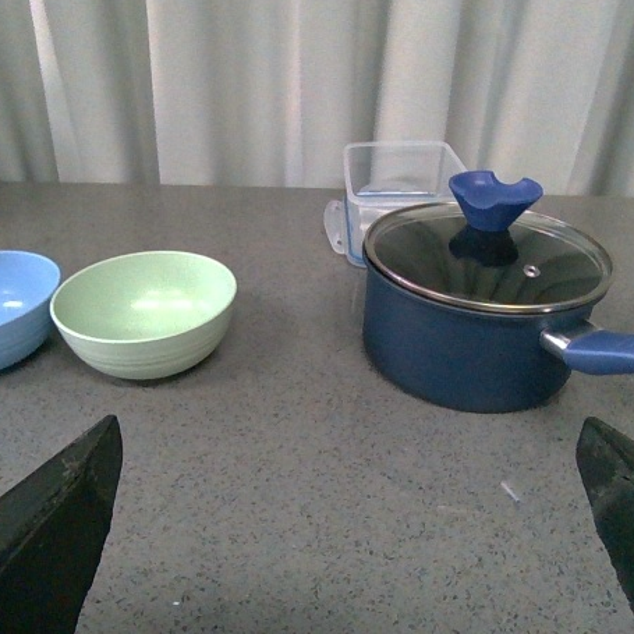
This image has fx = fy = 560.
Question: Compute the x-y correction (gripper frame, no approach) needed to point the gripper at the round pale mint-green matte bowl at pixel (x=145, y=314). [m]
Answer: Left 0.133 m, down 0.169 m

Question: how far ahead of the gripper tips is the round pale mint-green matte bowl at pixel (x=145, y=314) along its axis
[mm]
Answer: ~323 mm

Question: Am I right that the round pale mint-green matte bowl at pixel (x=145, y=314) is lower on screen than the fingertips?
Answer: No

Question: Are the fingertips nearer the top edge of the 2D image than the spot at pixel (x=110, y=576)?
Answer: Yes

